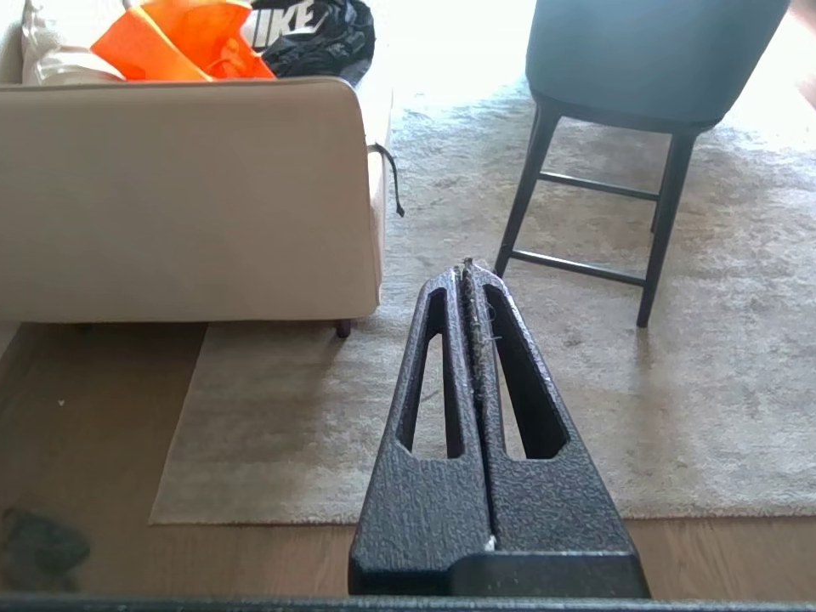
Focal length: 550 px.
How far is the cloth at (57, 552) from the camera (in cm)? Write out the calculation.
Physical span ~ 17.0 cm
Endpoints: (0, 547), (89, 555)
Span in the image = sqrt((89 - 0)**2 + (555 - 547)**2) = 89 px
Depth = focal length * physical span / span in the image = 550 * 17.0 / 89 = 105.1 cm
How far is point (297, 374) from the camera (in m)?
1.242
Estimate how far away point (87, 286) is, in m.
1.077
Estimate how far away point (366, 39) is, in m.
1.241
